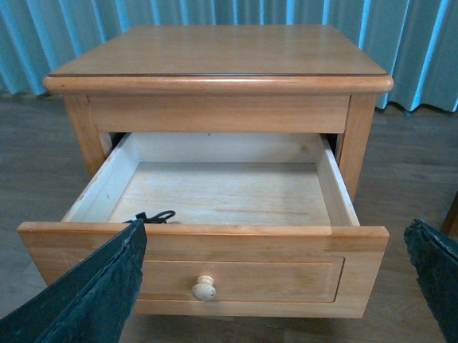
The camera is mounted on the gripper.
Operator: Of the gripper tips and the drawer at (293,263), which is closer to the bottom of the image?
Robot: The drawer at (293,263)
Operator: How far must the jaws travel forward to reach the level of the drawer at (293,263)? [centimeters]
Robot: ~15 centimeters
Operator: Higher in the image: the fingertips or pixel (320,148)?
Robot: Pixel (320,148)
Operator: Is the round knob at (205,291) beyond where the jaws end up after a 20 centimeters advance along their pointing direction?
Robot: No
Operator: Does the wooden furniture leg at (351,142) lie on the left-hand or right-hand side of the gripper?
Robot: Right
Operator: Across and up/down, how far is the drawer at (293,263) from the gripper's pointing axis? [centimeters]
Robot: Right by 4 centimeters and down by 19 centimeters
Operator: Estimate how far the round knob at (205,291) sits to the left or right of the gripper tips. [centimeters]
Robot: Left by 5 centimeters
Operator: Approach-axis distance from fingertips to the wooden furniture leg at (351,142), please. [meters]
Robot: ~0.35 meters
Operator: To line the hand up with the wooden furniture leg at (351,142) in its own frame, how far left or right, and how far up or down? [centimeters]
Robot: Right by 15 centimeters and down by 15 centimeters
